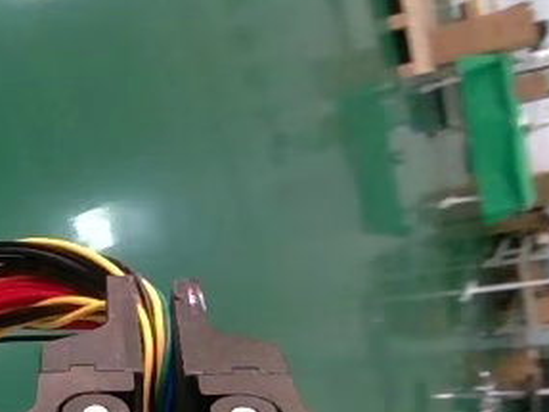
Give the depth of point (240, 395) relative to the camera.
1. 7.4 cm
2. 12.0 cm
2
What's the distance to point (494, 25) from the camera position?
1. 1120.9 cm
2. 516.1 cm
2
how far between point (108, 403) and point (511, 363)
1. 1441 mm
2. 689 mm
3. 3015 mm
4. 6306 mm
4
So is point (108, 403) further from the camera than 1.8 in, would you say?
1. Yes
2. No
1
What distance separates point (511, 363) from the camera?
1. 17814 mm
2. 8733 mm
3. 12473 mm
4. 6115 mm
4
